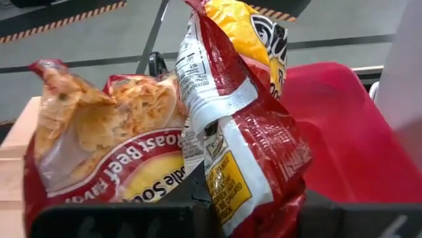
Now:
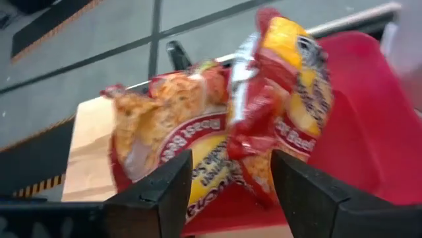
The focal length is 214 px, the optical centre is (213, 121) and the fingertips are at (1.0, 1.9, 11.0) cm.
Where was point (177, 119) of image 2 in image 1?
[136, 128]
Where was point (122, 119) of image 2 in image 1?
[52, 103]
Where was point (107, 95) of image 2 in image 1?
[38, 71]
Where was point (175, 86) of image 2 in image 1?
[138, 89]
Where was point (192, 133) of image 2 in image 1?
[152, 148]
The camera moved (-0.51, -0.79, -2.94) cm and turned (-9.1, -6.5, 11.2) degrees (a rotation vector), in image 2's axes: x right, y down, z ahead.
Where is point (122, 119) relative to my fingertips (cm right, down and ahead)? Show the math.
Match in image 1: (52, 103)
Lens distortion: small
Without the rotation = (52, 103) rotated by (9.1, 6.5, -11.2) degrees = (82, 99)
Parallax in x = 82 − 122 = -40 px
Pixels from centre = 82 − 213 = -131 px
Depth = (focal length × move right − pixels from centre × move ahead) ÷ parallax = (214 × (-0.51) − (-131) × (-2.94)) ÷ (-40) = (-109.14 − 385.14) ÷ (-40) = -494.28 ÷ (-40) = 12.4 cm
Right of the camera = (x − centre x) × depth ÷ focal length = (122 − 213) × 12.4 ÷ 214 = -5.3 cm
Down from the camera = (y − centre y) × depth ÷ focal length = (119 − 121) × 12.4 ÷ 214 = -0.1 cm
From the fingertips = (right, down, depth) − fingertips = (-5.3, -0.1, 12.4) − (1.0, 1.9, 11.0) = (-6.3, -2.0, 1.4) cm
Between the fingers? no
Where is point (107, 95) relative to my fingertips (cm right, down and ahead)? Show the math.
Match in image 1: (38, 71)
Lens distortion: small
Without the rotation = (38, 71) rotated by (9.1, 6.5, -11.2) degrees = (61, 71)
Parallax in x = 61 − 107 = -46 px
Pixels from centre = 61 − 213 = -152 px
Depth = (focal length × move right − pixels from centre × move ahead) ÷ parallax = (214 × (-0.51) − (-152) × (-2.94)) ÷ (-46) = (-109.14 − 446.88) ÷ (-46) = -556.02 ÷ (-46) = 12.1 cm
Right of the camera = (x − centre x) × depth ÷ focal length = (107 − 213) × 12.1 ÷ 214 = -6.0 cm
Down from the camera = (y − centre y) × depth ÷ focal length = (95 − 121) × 12.1 ÷ 214 = -1.5 cm
From the fingertips = (right, down, depth) − fingertips = (-6.0, -1.5, 12.1) − (1.0, 1.9, 11.0) = (-7.0, -3.4, 1.1) cm
Between the fingers? no
